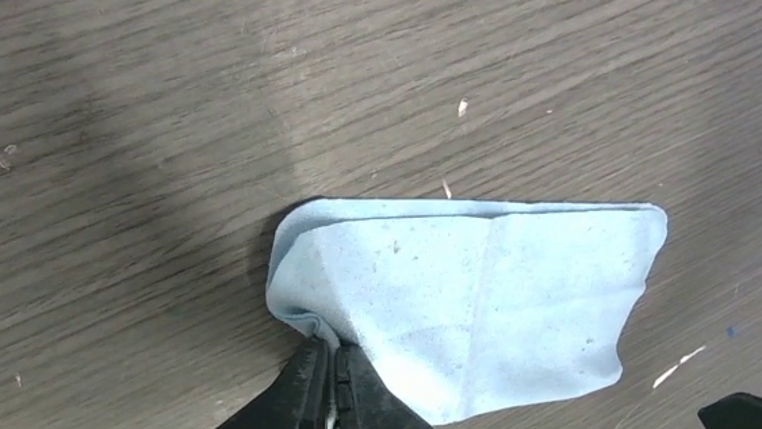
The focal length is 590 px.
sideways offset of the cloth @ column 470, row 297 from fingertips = right: 39 millimetres
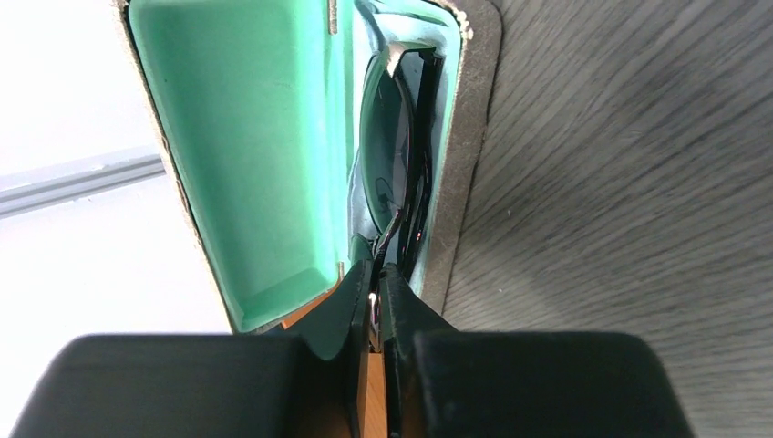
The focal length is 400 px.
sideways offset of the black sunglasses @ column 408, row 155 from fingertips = right: 12 millimetres
